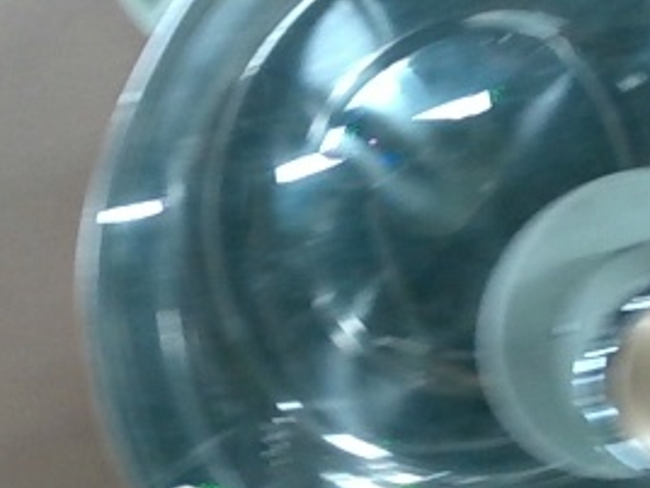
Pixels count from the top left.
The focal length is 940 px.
At what distance from the camera does the spot at pixel (500, 287) appear? Tell me briefly.

Around 0.195 metres.

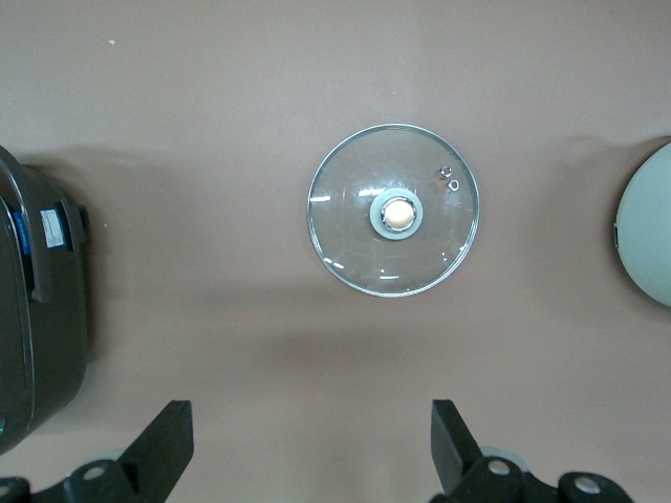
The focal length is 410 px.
At what distance from the camera does the spot at pixel (653, 258) appear? Tell me briefly.

Around 0.502 metres.

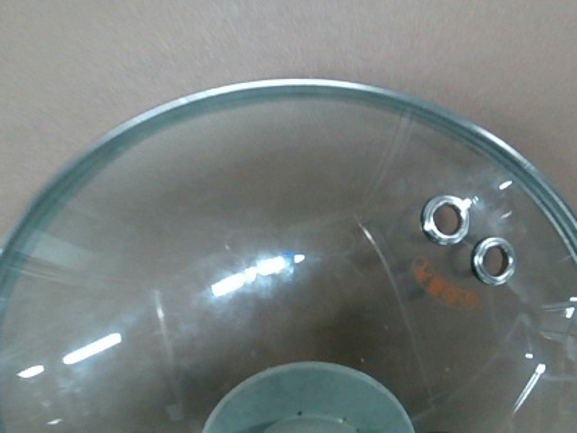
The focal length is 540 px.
At what distance from the camera does the spot at pixel (0, 210) appear? Tell me briefly.

Around 0.188 metres.

